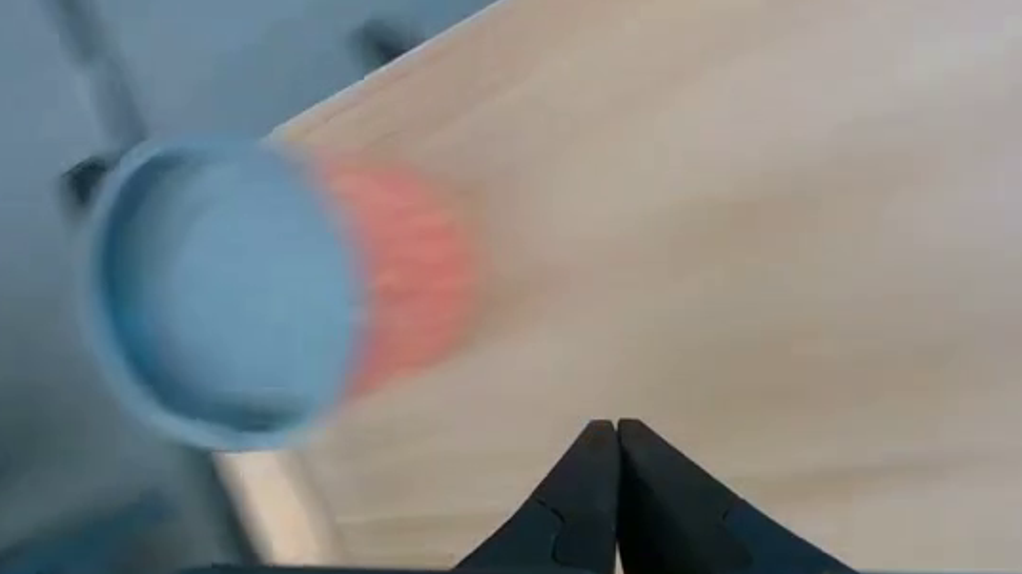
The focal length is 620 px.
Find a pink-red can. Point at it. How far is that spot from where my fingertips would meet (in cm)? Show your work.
Where the fingertips would meet: pixel (609, 446), depth ≈ 11.0 cm
Pink-red can: pixel (243, 292), depth ≈ 12.3 cm
Ahead = object depth − fingertip depth = 12.3 − 11.0 = 1.3 cm
Right of the fingertips ≈ -7.2 cm
Down from the fingertips ≈ -2.8 cm
Total distance = √(ahead² + right² + down²) = √(1.3² + (-7.2)² + (-2.8)²) = 7.8 cm
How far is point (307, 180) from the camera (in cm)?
11.7
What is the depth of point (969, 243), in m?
0.14
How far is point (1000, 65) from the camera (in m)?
0.14
